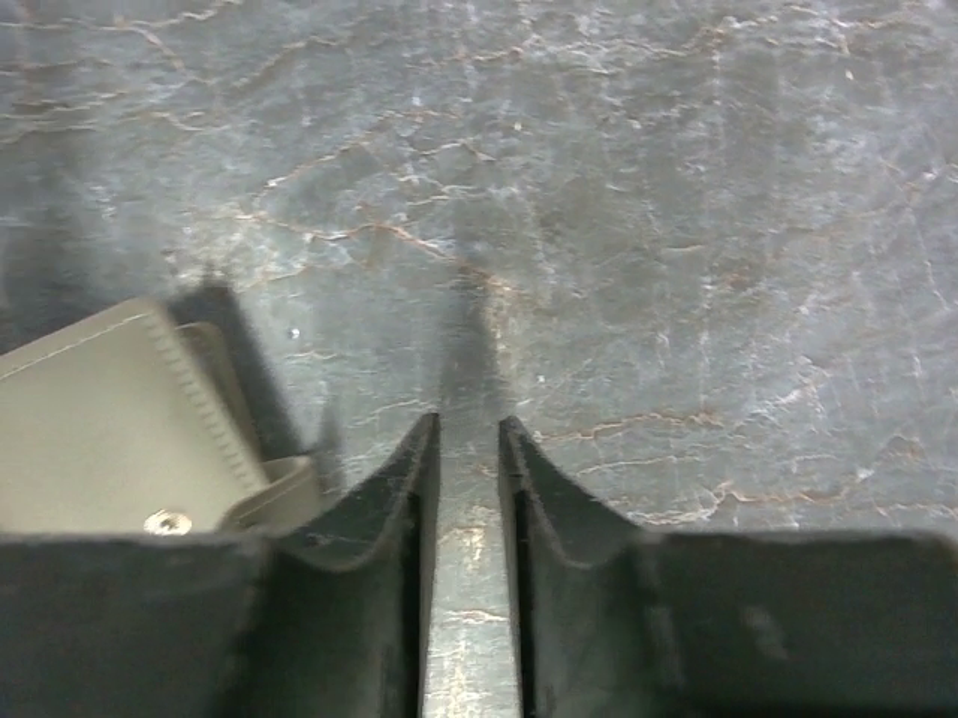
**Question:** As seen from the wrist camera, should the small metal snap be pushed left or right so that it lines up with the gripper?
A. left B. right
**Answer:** B

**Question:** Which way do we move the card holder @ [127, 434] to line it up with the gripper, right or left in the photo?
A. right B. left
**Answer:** A

